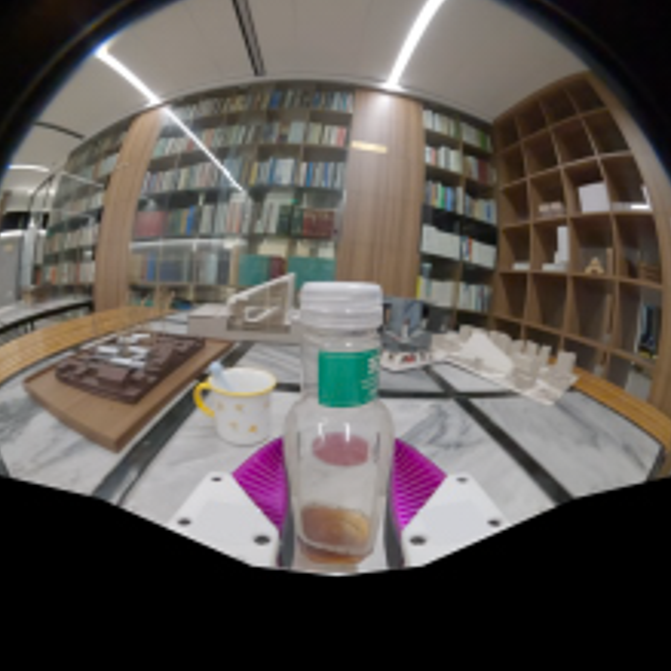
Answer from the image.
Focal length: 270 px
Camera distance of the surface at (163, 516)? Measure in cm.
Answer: About 18.5 centimetres.
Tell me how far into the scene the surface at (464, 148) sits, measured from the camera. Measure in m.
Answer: Roughly 2.266 metres.
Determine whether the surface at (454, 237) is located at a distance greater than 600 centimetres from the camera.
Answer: no
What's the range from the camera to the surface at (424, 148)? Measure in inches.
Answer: 84.0 inches from the camera.
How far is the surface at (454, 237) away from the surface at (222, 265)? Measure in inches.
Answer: ~90.1 inches
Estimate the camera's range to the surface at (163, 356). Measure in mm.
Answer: It's 504 millimetres away.
